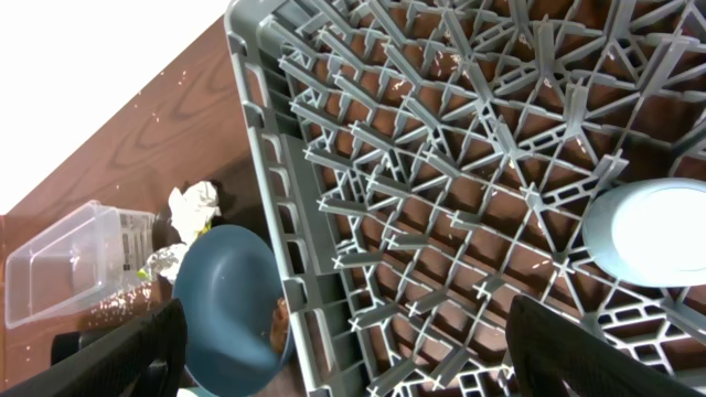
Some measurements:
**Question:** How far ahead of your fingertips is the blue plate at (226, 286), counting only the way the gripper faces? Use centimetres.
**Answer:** The blue plate at (226, 286) is 32 cm ahead.

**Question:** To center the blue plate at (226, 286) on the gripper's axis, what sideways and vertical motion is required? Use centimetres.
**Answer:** It's 17 cm left and 24 cm down.

